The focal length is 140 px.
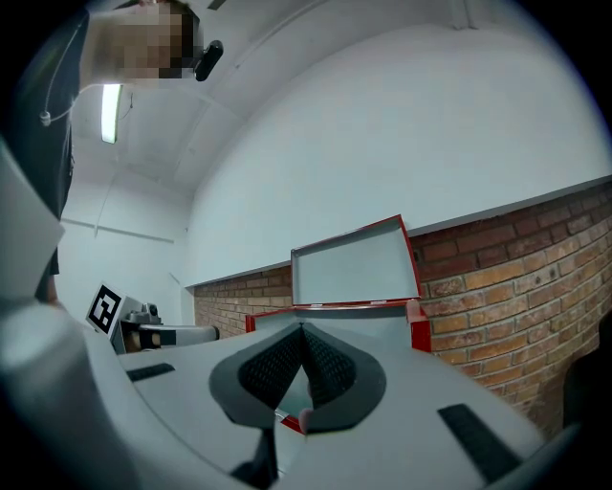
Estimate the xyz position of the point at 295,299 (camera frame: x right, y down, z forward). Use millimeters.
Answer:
(-36, 174, 467)

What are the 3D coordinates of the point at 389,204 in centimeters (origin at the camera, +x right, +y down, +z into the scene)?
(23.1, -11.7, 35.7)

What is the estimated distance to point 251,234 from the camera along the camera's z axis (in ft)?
2.42

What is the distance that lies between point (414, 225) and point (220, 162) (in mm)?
1997

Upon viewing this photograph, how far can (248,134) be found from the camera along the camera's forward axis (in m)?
1.12

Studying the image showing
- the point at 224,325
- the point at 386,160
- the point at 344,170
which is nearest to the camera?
the point at 386,160

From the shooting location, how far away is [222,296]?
1.17 m

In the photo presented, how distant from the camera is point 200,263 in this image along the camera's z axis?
125.0 cm

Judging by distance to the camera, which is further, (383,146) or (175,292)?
(175,292)

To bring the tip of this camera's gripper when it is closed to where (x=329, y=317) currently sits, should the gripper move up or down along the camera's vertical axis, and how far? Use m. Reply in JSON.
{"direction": "down", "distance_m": 0.119}

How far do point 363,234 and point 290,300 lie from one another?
0.50 metres

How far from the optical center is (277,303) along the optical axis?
74.8cm

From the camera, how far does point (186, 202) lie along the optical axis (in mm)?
2081

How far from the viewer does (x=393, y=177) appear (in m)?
0.36

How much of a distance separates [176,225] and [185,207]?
0.38m

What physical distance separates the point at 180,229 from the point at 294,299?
2535 millimetres

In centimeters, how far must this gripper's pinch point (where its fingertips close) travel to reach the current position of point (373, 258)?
31.2

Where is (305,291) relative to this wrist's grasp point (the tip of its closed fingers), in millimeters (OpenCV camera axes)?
(6, 94, 358)

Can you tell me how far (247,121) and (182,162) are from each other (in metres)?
1.19

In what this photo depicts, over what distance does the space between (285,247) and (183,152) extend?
2243 millimetres

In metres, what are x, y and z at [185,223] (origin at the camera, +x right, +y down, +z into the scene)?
(-2.015, -0.396, 2.013)

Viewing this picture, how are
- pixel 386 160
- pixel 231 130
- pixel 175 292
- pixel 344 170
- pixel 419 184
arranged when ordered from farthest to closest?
pixel 175 292 > pixel 231 130 > pixel 344 170 > pixel 386 160 > pixel 419 184

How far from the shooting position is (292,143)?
0.67 metres

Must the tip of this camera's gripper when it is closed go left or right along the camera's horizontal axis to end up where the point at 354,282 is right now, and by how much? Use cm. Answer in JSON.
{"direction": "right", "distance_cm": 13.9}

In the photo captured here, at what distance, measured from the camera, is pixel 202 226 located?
138.8 centimetres

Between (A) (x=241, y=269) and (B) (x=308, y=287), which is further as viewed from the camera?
(A) (x=241, y=269)

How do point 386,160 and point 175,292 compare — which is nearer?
point 386,160
